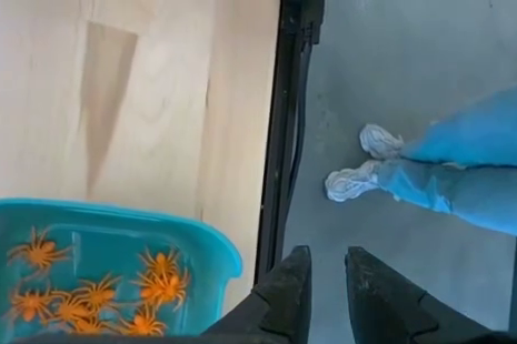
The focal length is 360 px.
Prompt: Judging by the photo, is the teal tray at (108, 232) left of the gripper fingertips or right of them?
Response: left

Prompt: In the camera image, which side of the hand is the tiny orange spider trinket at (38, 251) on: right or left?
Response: left

